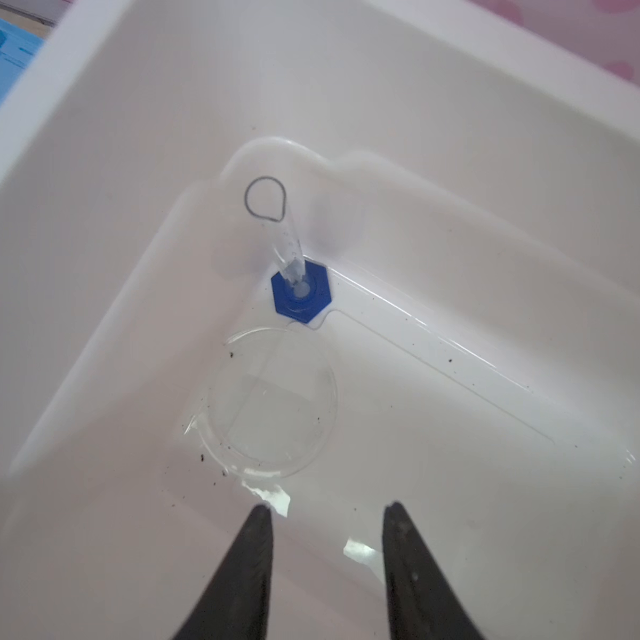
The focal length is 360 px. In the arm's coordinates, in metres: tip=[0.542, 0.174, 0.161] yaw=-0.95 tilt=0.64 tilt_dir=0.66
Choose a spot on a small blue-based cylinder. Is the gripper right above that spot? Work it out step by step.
Small blue-based cylinder: pixel (301, 293)
Going straight down, the gripper lands at: (326, 441)
Gap right in the picture ≈ -0.016 m
Gap up in the picture ≈ 0.093 m
Picture right, in the arm's axes = (cos(yaw), sin(yaw)) = (cos(-0.95), sin(-0.95)) = (0.582, -0.813)
Picture up, in the arm's axes = (-sin(yaw), cos(yaw)) = (0.813, 0.582)
Move = gap right × picture right + gap up × picture up = -0.016 × (0.582, -0.813) + 0.093 × (0.813, 0.582) = (0.066, 0.067) m
Goal = tip + move = (0.542, 0.174) + (0.066, 0.067) = (0.608, 0.241) m
Distance to move = √(0.066² + 0.067²) = 0.094 m
Lined up (within 0.02 m)? 0.094 ≥ 0.02, so no
